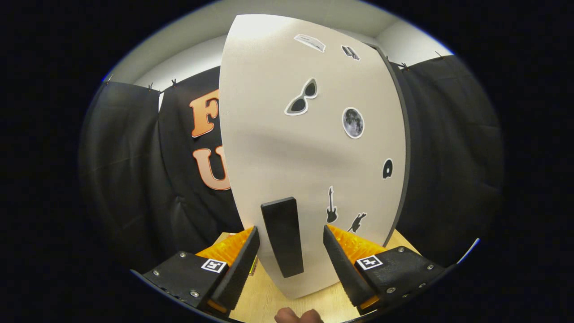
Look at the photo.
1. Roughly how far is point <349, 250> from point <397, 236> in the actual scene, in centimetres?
79.0 centimetres
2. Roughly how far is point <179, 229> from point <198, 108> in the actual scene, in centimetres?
90.5 centimetres
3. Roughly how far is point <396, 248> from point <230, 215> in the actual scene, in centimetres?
91.4 centimetres
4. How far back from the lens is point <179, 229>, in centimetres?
68.5 centimetres
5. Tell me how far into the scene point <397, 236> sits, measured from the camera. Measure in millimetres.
552 millimetres
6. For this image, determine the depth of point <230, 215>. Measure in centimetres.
81.2 centimetres
